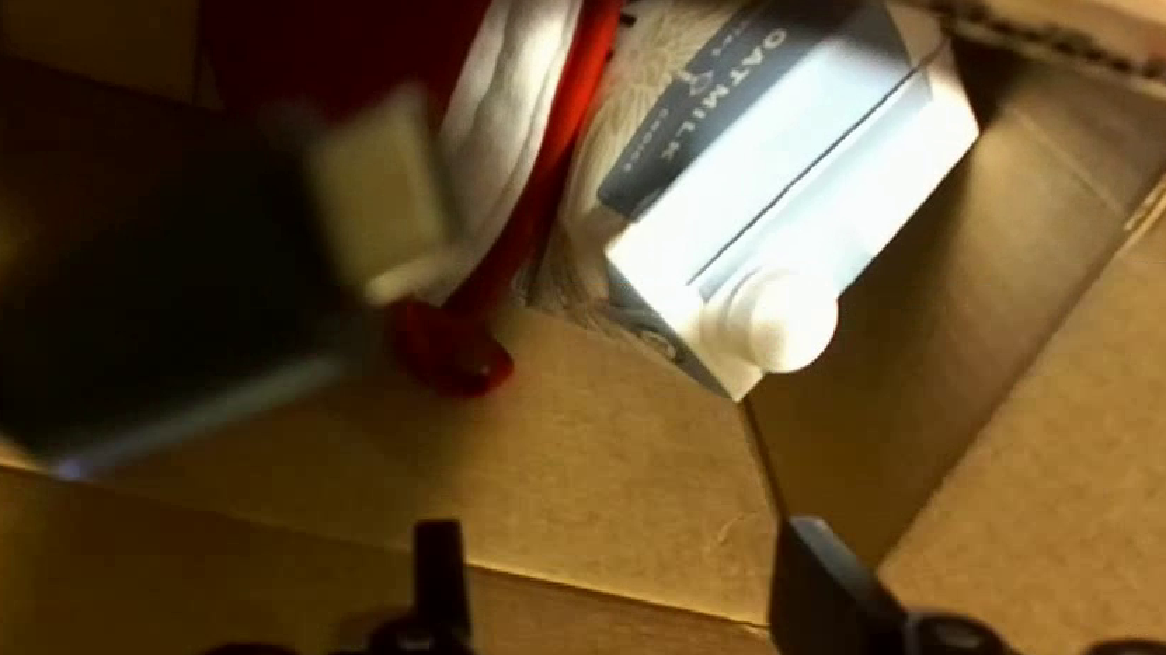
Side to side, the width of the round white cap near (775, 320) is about 2.7 centimeters.
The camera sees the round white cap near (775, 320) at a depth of 25.1 centimeters.
